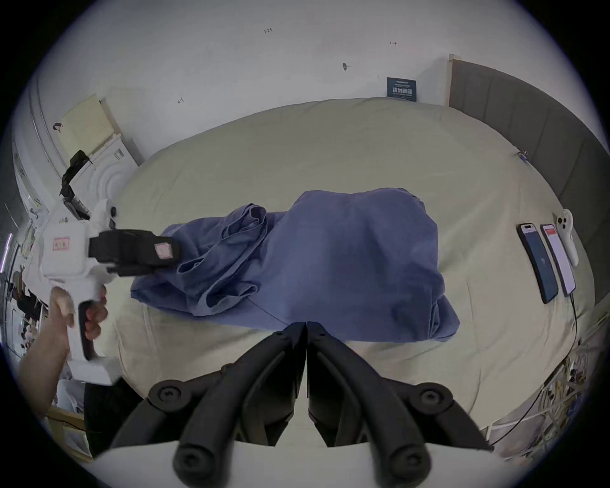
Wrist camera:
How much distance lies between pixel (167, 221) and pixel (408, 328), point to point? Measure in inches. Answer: about 18 in
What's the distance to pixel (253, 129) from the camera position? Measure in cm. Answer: about 56 cm
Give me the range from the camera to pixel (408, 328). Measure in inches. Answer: about 5 in
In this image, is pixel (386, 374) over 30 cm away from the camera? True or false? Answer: false
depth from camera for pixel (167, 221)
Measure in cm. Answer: about 32 cm
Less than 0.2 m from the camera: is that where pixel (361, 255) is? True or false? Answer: true
